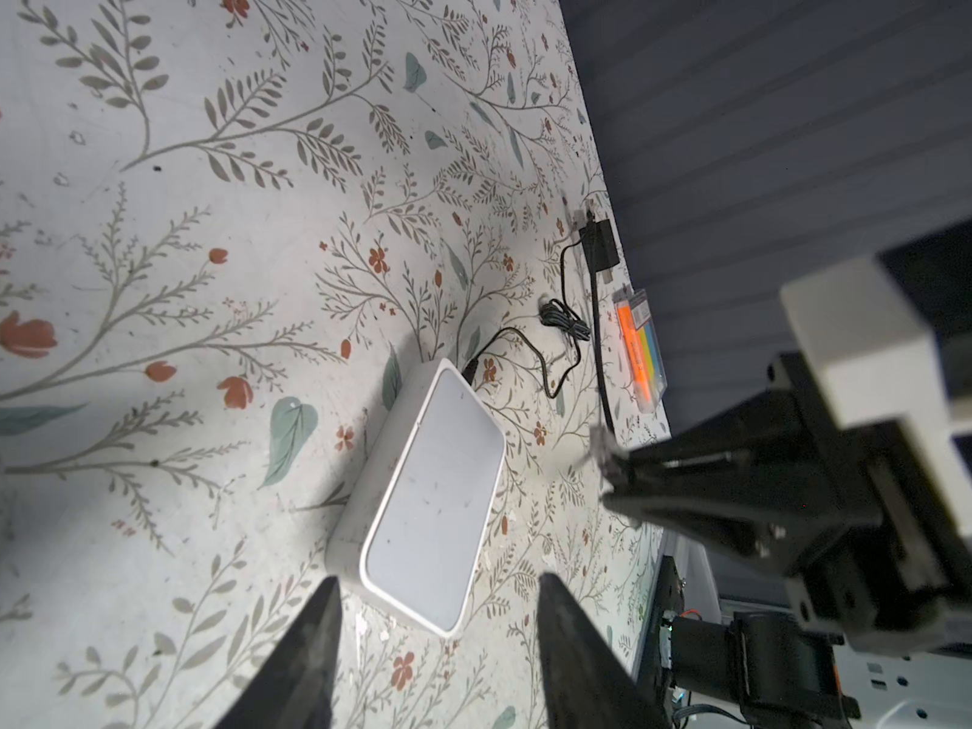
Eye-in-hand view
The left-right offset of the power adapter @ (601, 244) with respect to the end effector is 7.0 inches to the right.
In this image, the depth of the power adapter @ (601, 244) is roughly 17.2 inches.
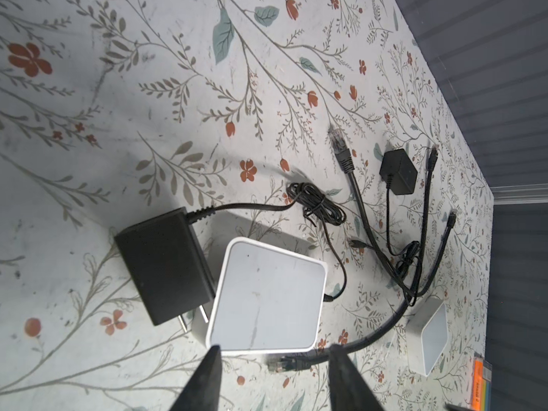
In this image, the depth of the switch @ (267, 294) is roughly 7.2 inches.
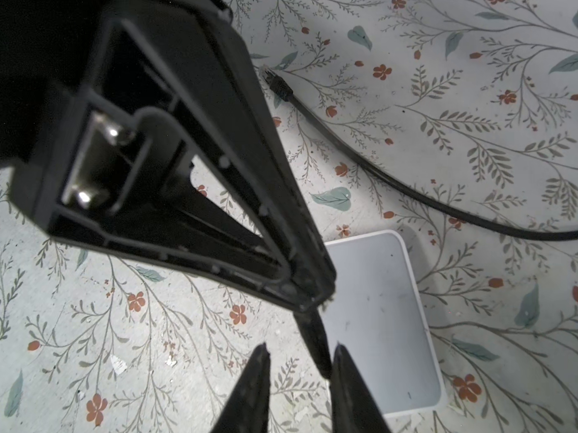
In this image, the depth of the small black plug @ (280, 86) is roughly 10.4 inches.
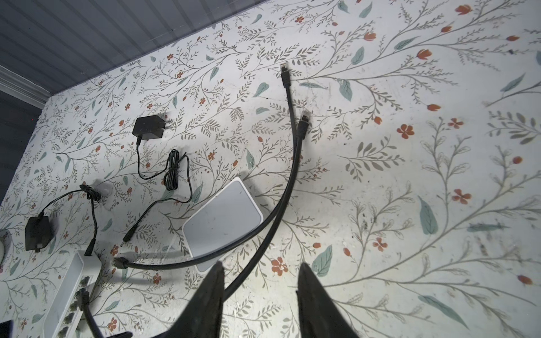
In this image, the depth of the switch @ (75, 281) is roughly 10.9 inches.
